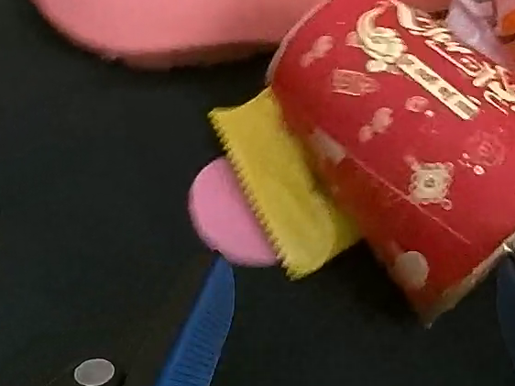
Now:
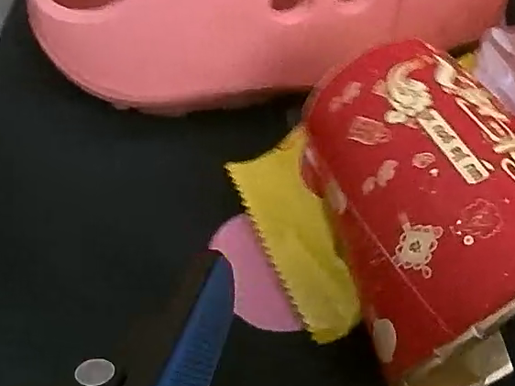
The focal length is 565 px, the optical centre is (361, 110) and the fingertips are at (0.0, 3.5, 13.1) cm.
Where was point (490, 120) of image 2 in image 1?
[460, 56]
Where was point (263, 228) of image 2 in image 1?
[243, 170]
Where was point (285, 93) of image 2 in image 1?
[265, 49]
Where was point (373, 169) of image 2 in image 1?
[367, 117]
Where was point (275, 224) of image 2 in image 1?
[254, 165]
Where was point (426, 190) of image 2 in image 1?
[426, 131]
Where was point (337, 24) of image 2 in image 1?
out of view
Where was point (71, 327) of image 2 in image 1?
[60, 266]
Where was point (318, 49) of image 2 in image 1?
[298, 6]
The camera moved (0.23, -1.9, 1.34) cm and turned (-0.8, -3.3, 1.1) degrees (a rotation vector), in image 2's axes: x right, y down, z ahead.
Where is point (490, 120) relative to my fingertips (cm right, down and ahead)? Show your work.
In image 1: (460, 56)
Lens distortion: small
Corrected for the turn = (460, 56) rotated by (0.8, 3.3, -1.1) degrees = (493, 45)
Shift in y = 45 - 120 = -75 px
Pixels from centre = 45 - 110 = -65 px
Depth = (focal length * move down - pixels from centre * move ahead) / shift = (565 * (-1.9) - (-65) * 1.34) / (-75) = (-1073.5 - (-87.1)) / (-75) = -986.4 / (-75) = 13.2 cm
Right of the camera = (x - centre x) * depth / focal length = (490 - 361) * 13.2 / 565 = 3.0 cm
Down from the camera = (y - centre y) * depth / focal length = (120 - 110) * 13.2 / 565 = 0.2 cm
From the fingertips = (right, down, depth) - fingertips = (3.0, 0.2, 13.2) - (0.0, 3.5, 13.1) = (3.0, -3.3, 0.1) cm
Between the fingers? no
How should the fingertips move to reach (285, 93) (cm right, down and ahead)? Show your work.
In image 1: (265, 49)
Lens distortion: small
Corrected for the turn = (265, 49) rotated by (0.8, 3.3, -1.1) degrees = (297, 43)
Shift in y = 43 - 93 = -50 px
Pixels from centre = 43 - 110 = -67 px
Depth = (focal length * move down - pixels from centre * move ahead) / shift = (565 * (-1.9) - (-67) * 1.34) / (-50) = (-1073.5 - (-89.78)) / (-50) = -983.72 / (-50) = 19.7 cm
Right of the camera = (x - centre x) * depth / focal length = (285 - 361) * 19.7 / 565 = -2.6 cm
Down from the camera = (y - centre y) * depth / focal length = (93 - 110) * 19.7 / 565 = -0.6 cm
From the fingertips = (right, down, depth) - fingertips = (-2.6, -0.6, 19.7) - (0.0, 3.5, 13.1) = (-2.6, -4.1, 6.6) cm
Between the fingers? no
